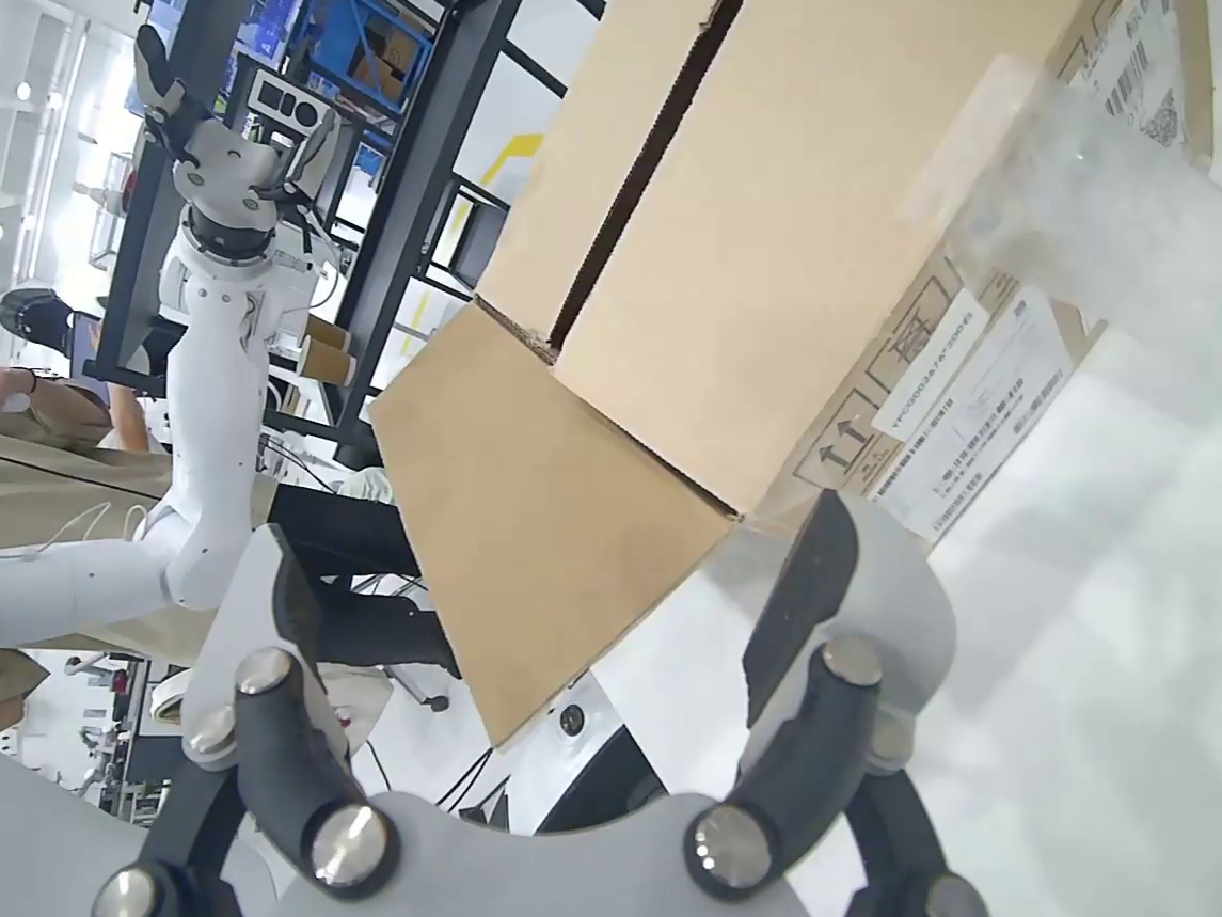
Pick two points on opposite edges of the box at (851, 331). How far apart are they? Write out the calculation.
True span ≈ 32.8 cm
Edges: (535, 161), (1029, 427)
Span in the image = √((1029 − 535)² + (427 − 161)²) = 561 px
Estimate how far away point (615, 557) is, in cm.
19.6
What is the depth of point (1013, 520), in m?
0.240
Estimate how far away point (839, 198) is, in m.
0.162
